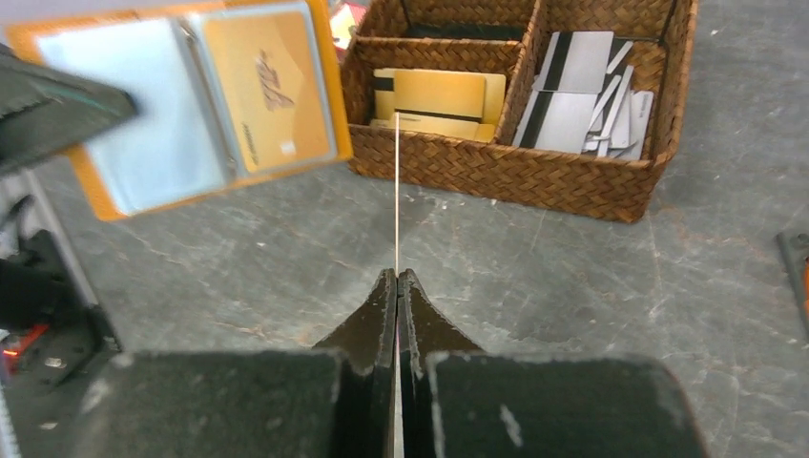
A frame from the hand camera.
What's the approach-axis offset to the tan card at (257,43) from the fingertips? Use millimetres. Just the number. 145
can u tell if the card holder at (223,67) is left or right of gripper left
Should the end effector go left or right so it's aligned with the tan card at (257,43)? left
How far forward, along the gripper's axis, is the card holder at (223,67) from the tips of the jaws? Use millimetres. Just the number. 132
